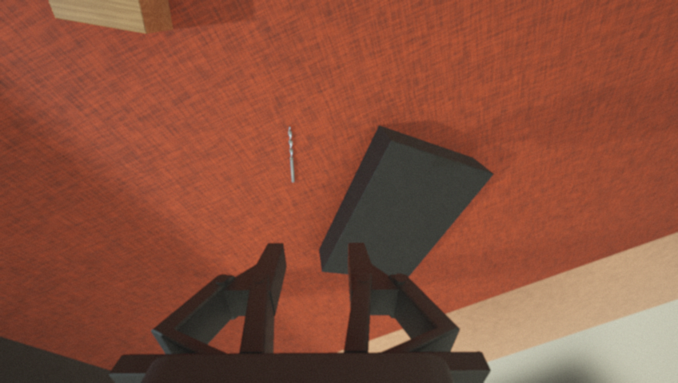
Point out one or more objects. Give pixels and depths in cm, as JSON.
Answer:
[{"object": "box", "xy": [400, 203], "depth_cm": 23.6}]

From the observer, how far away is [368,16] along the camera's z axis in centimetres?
17.3

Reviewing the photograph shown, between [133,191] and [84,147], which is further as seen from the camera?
[133,191]

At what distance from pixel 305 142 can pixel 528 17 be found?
20.1 cm

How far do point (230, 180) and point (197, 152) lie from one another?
36 millimetres

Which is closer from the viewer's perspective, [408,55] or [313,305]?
[408,55]

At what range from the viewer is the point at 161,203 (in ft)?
0.761

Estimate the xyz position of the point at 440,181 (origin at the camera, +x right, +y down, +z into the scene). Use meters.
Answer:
(0.095, -0.009, 0.229)

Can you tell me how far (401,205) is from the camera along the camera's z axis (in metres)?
0.238

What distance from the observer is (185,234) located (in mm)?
257

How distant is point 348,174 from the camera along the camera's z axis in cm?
24.8

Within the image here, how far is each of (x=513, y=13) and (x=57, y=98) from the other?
336mm

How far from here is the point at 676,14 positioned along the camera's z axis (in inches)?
8.22

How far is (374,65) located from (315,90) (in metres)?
0.050

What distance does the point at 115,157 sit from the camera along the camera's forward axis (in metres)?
0.200

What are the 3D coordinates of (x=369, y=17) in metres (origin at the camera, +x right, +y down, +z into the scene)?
(0.022, -0.122, 0.173)

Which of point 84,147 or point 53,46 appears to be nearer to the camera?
point 53,46

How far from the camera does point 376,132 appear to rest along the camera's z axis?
22.4cm
